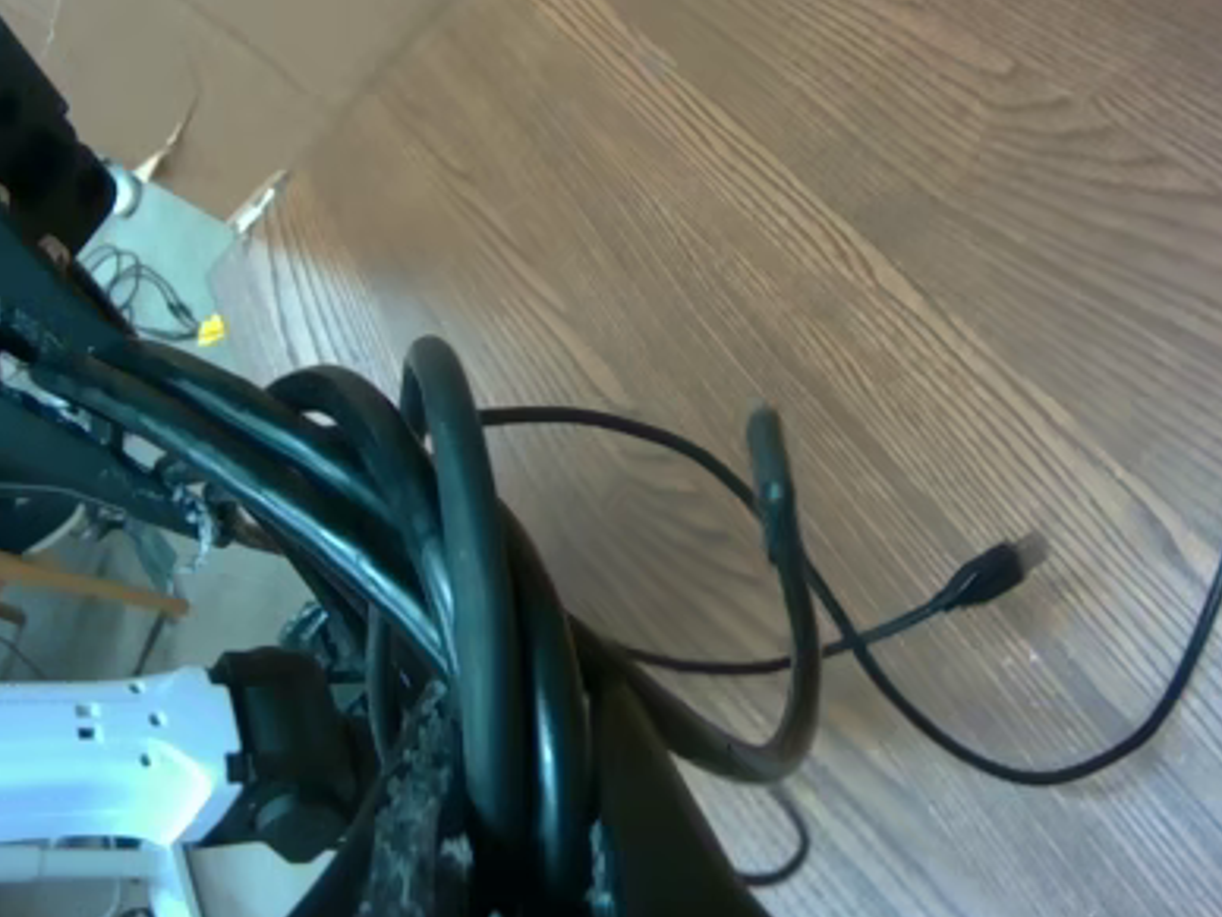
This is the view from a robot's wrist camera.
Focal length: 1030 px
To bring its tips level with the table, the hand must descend 406 millimeters.
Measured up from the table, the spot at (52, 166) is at 412 millimeters.
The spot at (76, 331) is 420 millimeters above the table.
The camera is 488 millimeters above the table.
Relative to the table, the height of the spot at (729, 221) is 0 millimeters.
